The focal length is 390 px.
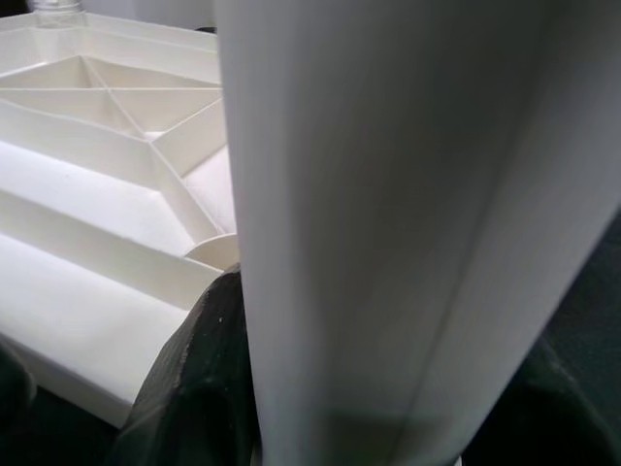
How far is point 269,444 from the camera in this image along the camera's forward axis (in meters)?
0.063

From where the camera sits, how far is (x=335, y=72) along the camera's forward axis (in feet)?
0.138

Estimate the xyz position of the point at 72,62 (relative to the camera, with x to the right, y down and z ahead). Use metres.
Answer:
(-0.192, -0.134, 0.315)

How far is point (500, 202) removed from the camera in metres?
0.046

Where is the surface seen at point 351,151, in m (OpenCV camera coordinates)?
(0.005, -0.009, 0.045)

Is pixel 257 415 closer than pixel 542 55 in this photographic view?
No

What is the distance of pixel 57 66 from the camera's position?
304 mm

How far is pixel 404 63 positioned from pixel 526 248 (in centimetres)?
2.8

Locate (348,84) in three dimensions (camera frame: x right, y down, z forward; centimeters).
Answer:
(0.4, -1.5, 4.2)

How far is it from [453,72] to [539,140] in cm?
1.3

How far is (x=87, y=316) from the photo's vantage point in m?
0.139

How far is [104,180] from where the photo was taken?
0.710ft

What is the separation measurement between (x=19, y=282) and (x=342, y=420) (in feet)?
0.484

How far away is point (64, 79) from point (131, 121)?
0.112 m

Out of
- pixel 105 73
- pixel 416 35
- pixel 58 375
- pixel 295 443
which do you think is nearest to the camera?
pixel 416 35

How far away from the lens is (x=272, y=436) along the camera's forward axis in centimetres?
6.2

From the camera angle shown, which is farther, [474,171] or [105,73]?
[105,73]

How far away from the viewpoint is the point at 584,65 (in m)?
0.039

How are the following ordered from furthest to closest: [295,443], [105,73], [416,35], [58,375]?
1. [105,73]
2. [58,375]
3. [295,443]
4. [416,35]

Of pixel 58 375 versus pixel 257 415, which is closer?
pixel 257 415

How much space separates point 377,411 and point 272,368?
0.63 inches

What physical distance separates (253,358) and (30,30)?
43.2cm

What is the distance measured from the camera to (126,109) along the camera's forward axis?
25.8cm
